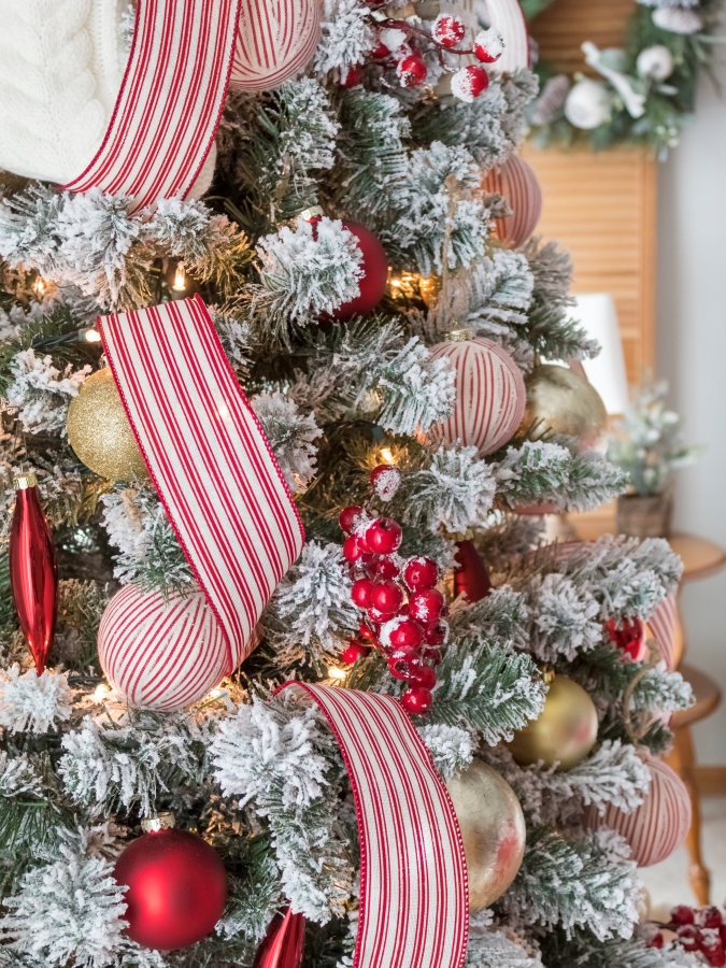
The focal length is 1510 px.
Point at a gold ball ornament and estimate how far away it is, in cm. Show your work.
Position in the image: (487, 831)
Edge pixels: (479, 759), (495, 899)
Size in the image = √((495 - 479)² + (899 - 759)²) = 141 px
Real size ≈ 9.3 cm
Distance from the camera = focal length · real size / size in the image = 1510 · 9.3 / 141 = 99.6 cm
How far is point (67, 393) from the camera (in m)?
0.994
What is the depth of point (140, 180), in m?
0.944
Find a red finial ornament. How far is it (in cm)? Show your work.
Position in the image: (33, 571)
Edge pixels: (25, 474), (42, 672)
Size in the image = √((42 - 25)² + (672 - 474)²) = 199 px
Real size ≈ 12.8 cm
Distance from the camera = focal length · real size / size in the image = 1510 · 12.8 / 199 = 97.1 cm
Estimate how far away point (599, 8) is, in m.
2.627
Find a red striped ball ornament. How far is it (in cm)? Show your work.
Position in the image: (161, 648)
Edge pixels: (101, 621), (227, 674)
Size in the image = √((227 - 101)² + (674 - 621)²) = 137 px
Real size ≈ 8.7 cm
Distance from the camera = focal length · real size / size in the image = 1510 · 8.7 / 137 = 95.9 cm
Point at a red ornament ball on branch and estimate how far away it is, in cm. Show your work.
Position in the image: (171, 886)
Edge pixels: (162, 814), (178, 947)
Size in the image = √((178 - 162)² + (947 - 814)²) = 134 px
Real size ≈ 8.2 cm
Distance from the camera = focal length · real size / size in the image = 1510 · 8.2 / 134 = 92.4 cm
